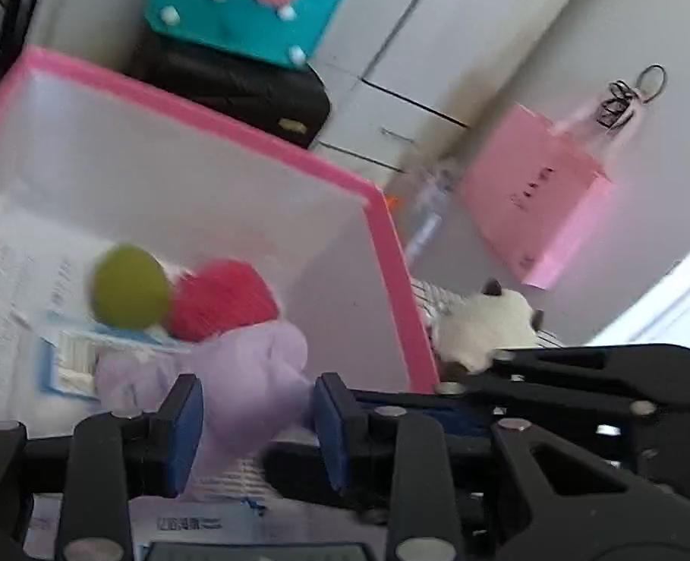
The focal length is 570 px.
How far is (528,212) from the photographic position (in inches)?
42.33

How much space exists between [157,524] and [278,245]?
0.599ft

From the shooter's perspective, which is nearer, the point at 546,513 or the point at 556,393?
the point at 546,513

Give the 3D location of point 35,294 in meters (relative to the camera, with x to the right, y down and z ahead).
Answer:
(-0.159, 0.008, 0.263)

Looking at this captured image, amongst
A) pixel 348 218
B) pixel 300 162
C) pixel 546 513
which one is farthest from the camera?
pixel 348 218

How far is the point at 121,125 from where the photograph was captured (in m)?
0.259

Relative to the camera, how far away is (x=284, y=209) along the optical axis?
0.315 metres

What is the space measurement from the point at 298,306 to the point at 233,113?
2.101 ft

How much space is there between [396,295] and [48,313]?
16.8 centimetres

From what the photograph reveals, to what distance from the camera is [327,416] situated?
13.2cm

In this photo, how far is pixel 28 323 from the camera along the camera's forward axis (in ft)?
0.822

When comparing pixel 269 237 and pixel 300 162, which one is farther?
pixel 269 237

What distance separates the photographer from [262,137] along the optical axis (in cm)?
28.2

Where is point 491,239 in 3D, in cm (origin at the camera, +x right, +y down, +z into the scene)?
(30.3, -8.2, 114.1)

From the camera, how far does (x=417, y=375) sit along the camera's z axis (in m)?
0.242

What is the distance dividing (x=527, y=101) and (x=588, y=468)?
1.296 metres

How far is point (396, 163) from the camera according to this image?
55.47 inches

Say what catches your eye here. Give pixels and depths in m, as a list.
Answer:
- black suitcase [238,89]: 0.864 m
